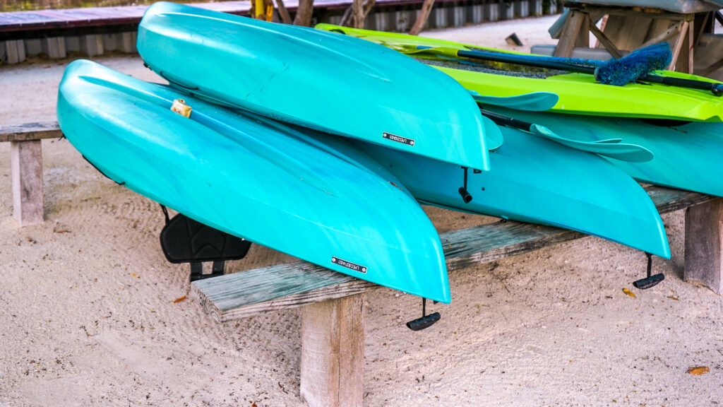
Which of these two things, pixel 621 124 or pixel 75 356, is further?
pixel 621 124

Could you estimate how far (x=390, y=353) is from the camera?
2.58 metres

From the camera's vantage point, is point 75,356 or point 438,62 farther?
point 438,62

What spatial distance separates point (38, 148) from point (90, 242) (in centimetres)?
64

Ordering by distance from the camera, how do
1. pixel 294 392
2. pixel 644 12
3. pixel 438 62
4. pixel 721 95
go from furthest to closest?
pixel 644 12 → pixel 438 62 → pixel 721 95 → pixel 294 392

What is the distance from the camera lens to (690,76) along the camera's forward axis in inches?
127

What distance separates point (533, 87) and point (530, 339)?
3.73 ft

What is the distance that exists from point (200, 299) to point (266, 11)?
4.08 metres

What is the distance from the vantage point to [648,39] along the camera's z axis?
530cm

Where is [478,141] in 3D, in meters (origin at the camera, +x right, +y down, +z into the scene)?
(0.40, -0.21, 2.28)

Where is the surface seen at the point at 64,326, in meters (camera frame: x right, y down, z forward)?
(-1.20, 0.50, 2.66)

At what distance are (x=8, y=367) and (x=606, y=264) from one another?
108 inches

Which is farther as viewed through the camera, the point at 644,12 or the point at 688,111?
the point at 644,12

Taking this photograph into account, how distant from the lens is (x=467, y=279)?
3205 mm

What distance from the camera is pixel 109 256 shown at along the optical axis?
129 inches

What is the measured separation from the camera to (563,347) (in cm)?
265

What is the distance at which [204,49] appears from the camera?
2.81 meters

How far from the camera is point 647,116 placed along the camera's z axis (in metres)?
2.81

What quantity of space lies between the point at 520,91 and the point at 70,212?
255 cm

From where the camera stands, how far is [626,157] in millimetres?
2436

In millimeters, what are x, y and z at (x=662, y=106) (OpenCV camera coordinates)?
(1260, -406, 2752)

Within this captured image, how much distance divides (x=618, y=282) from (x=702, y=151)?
2.40 feet

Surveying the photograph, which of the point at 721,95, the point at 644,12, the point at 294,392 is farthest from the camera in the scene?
the point at 644,12
